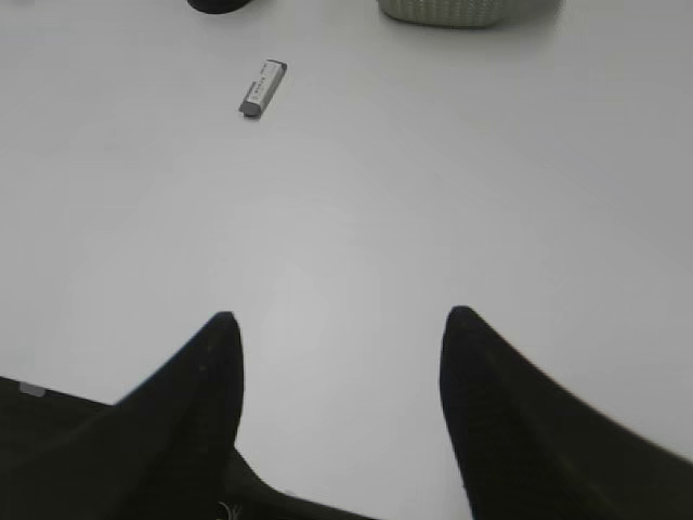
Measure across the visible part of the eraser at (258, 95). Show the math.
True size ≈ 5.9 cm
Edges: (246, 117), (279, 60)
Apparent size = √((279 - 246)² + (117 - 60)²) = 66 px
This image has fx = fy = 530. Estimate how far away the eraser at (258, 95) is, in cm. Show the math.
Distance from the camera = focal length · true size / apparent size = 530 · 5.9 / 66 = 47.4 cm
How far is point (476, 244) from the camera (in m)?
0.38
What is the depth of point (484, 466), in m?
0.09
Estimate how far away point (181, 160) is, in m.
0.44
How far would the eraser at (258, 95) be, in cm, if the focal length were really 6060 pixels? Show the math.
Distance from the camera = focal length · true size / apparent size = 6060 · 5.9 / 66 = 541.7 cm
